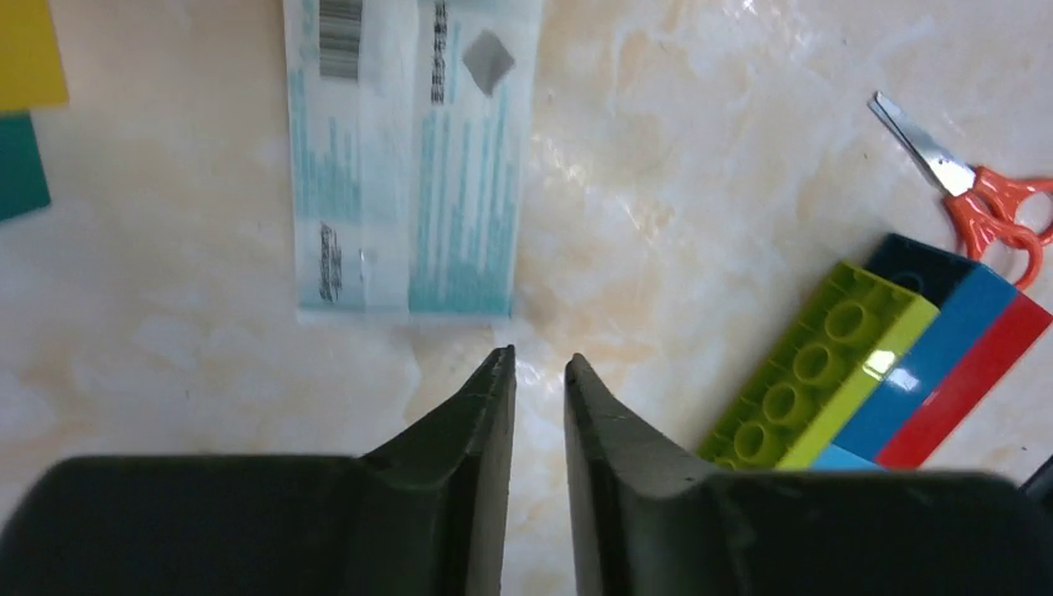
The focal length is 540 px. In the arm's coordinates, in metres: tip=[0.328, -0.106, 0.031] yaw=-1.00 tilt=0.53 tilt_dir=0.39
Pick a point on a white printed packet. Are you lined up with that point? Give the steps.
White printed packet: at (411, 68)
Spot straight below the gripper: (529, 341)
Offset right in the picture ≈ -0.030 m
Offset up in the picture ≈ 0.077 m
Picture right, in the arm's axes = (cos(yaw), sin(yaw)) = (cos(-1.00), sin(-1.00)) = (0.540, -0.841)
Picture up, in the arm's axes = (-sin(yaw), cos(yaw)) = (0.841, 0.540)
Move = offset right × picture right + offset up × picture up = -0.030 × (0.540, -0.841) + 0.077 × (0.841, 0.540) = (0.049, 0.067) m
Target = tip + move = (0.328, -0.106) + (0.049, 0.067) = (0.377, -0.039) m
Distance to move = √(0.049² + 0.067²) = 0.083 m
Lined up (within 0.02 m)? 0.083 ≥ 0.02, so no
